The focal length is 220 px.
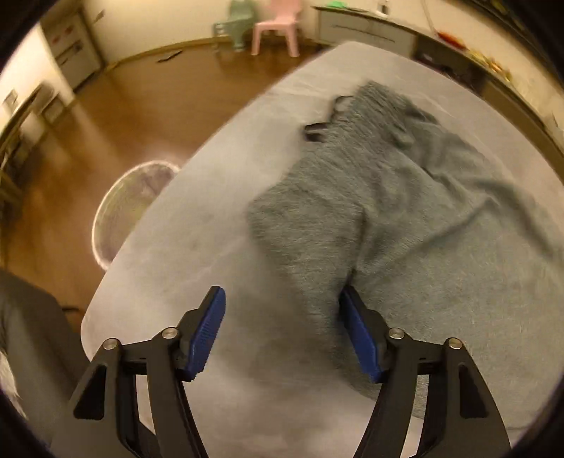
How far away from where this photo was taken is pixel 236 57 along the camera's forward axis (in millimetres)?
1311

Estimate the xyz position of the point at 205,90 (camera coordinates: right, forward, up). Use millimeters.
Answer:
(-475, 1138, 938)

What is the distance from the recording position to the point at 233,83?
1.134m

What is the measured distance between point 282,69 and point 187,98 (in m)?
0.668

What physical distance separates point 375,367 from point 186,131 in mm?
1214

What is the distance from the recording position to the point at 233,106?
1028mm

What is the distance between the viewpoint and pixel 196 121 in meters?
1.011

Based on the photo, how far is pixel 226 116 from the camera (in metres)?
0.995

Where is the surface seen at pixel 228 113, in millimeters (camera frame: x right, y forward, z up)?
(-262, 1005, 642)

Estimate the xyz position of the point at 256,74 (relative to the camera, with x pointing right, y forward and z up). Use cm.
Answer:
(-14.1, 115.6, 106.6)

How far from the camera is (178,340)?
6.9 cm

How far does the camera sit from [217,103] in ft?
3.463

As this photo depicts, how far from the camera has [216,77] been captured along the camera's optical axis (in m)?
1.196

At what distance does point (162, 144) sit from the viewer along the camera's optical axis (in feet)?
3.212
